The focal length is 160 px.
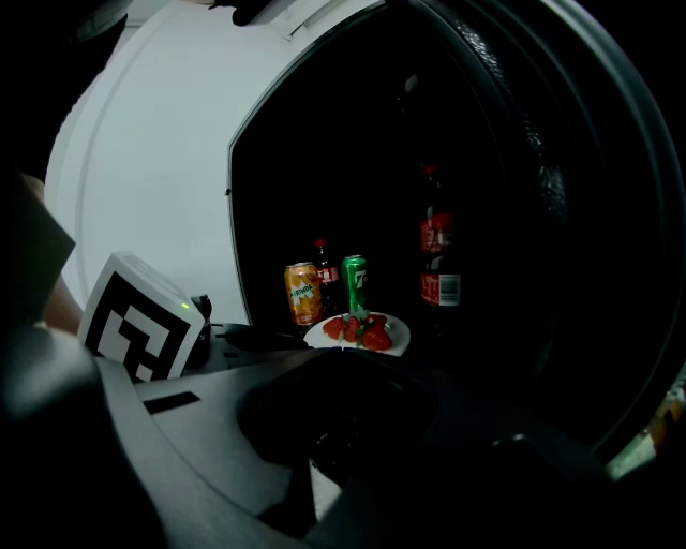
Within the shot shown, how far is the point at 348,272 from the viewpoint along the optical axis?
307 mm

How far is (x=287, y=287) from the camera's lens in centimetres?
26.7

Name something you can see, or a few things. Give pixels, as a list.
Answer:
- plate (398, 336)

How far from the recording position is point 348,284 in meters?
0.310

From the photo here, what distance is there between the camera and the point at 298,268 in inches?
10.32

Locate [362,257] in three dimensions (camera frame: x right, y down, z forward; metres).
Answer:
(0.036, -0.027, 0.309)

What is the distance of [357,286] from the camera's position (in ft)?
0.994

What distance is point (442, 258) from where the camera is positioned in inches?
5.62

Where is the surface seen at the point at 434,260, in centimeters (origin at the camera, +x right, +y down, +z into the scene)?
(9.0, -1.1, 14.8)

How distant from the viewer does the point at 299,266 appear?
0.867ft

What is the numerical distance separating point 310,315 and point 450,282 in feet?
0.710

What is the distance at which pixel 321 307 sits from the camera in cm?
28.1
